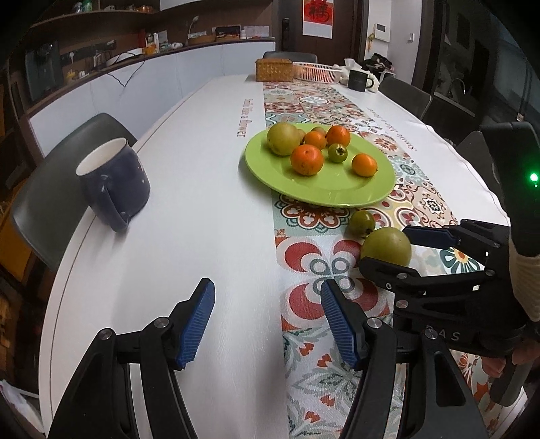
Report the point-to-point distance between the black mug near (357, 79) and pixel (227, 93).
Around 55.4 cm
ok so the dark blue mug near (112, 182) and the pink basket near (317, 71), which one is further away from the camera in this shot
The pink basket
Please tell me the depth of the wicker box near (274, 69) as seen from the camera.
Around 66.0 cm
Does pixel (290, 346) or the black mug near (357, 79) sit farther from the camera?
The black mug near (357, 79)
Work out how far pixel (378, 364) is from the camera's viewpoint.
Around 5.2 cm
